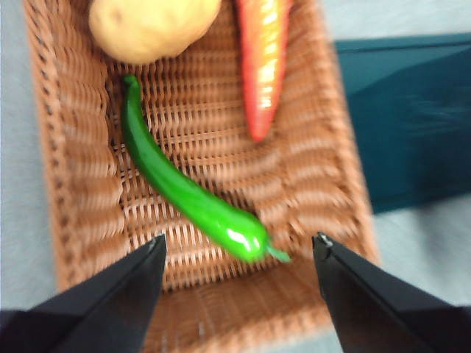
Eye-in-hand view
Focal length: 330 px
Ranked by vertical place in the image, with rank 1 nearest the top edge, which of the orange-red carrot toy or the pepper near x=188, y=195 has the higher-numbered rank? The pepper
If this photo were rotated a quarter turn anticlockwise, which part would the wicker basket near x=324, y=177 end up in, top or bottom? Top
If paper is unrolled rightward across the image from beyond both, which of the pepper near x=188, y=195 or the orange-red carrot toy vanishes under it first? The pepper
If you subtract the horizontal image position of the pepper near x=188, y=195 from that of the orange-red carrot toy, measured from the left edge, is the result positive? Yes
